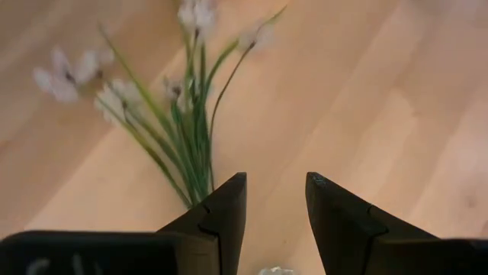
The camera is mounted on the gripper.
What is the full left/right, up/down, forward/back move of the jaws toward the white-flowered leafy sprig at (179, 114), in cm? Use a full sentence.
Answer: Reaching the white-flowered leafy sprig at (179, 114) means the fingers travel 7.0 centimeters to the left, 0.1 centimeters up and 11.7 centimeters forward.
